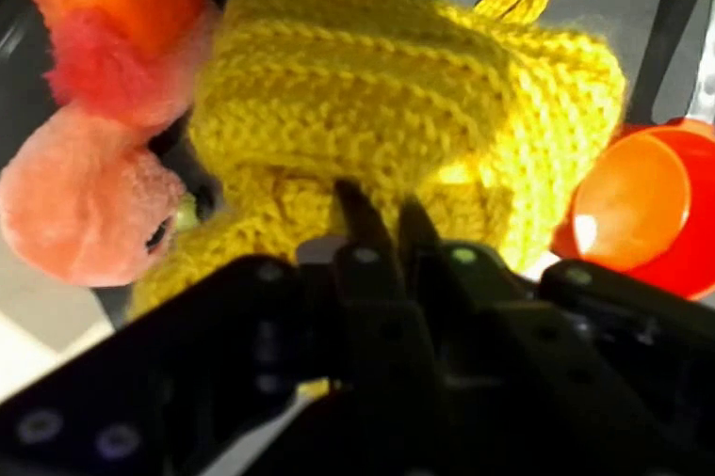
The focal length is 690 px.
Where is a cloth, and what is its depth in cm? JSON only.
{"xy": [401, 92], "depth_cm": 17.1}
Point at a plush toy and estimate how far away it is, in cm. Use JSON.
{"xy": [88, 196], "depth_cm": 31.4}
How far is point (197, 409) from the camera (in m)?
0.102
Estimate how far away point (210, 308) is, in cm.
11.0
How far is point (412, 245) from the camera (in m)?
0.139
